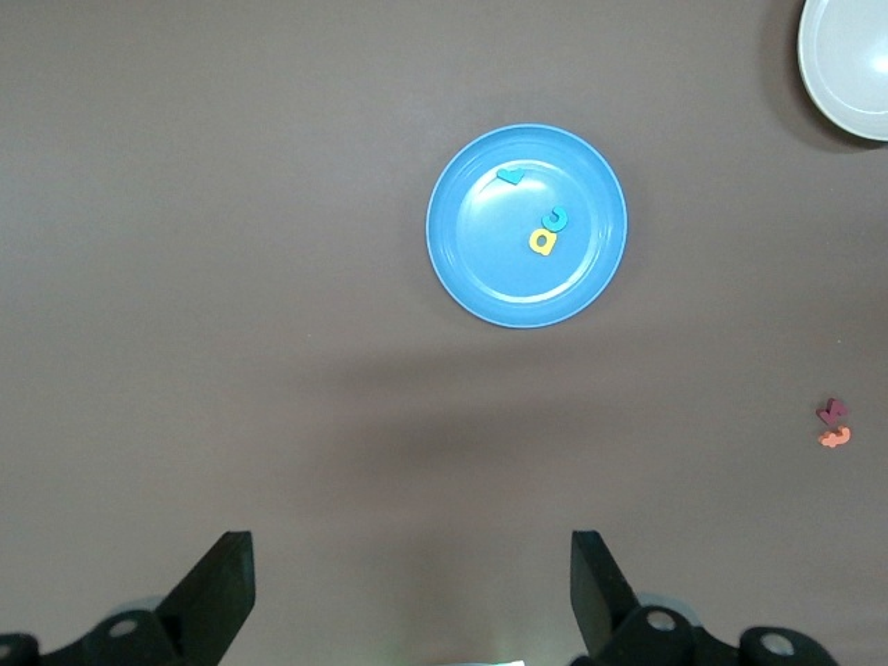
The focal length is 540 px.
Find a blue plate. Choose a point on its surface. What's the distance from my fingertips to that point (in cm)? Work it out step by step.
Where the fingertips would meet: at (414, 542), depth ≈ 16.4 cm
Blue plate: at (525, 221), depth ≈ 54.3 cm
Forward = object depth - fingertip depth = 54.3 - 16.4 = 37.9 cm
Right of the fingertips ≈ 8.8 cm
Down from the fingertips ≈ -18.1 cm
Straight-line distance = √(forward² + right² + down²) = √(37.9² + 8.8² + (-18.1)²) = 42.9 cm
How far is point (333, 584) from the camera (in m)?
0.63
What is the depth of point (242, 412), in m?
0.59
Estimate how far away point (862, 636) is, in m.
0.64
